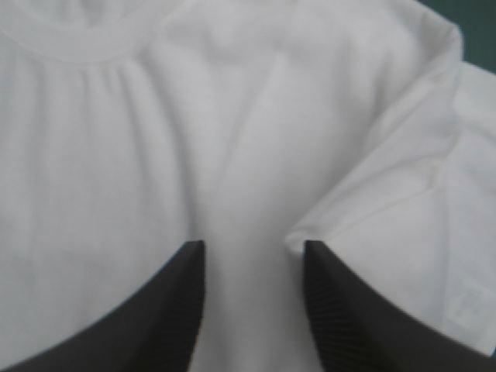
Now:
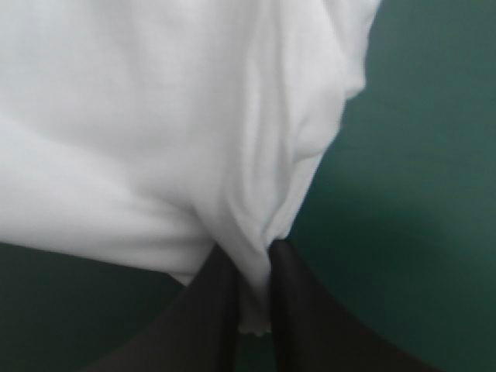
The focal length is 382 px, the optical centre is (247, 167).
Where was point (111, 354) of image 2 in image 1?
on the gripper
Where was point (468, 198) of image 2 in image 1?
out of view
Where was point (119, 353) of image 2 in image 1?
on the gripper
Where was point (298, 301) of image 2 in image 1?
on the gripper
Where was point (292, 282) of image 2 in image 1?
on the gripper
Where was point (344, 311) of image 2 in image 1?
on the gripper
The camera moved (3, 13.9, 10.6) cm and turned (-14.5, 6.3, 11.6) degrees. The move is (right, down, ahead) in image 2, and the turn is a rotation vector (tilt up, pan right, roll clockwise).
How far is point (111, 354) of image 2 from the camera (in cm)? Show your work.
Match in image 1: it moves with the camera, so can't triangulate
Estimated depth ≈ 6.4 cm
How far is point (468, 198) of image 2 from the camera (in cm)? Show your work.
Match in image 1: out of view, so can't triangulate
Estimated depth ≈ 11.6 cm
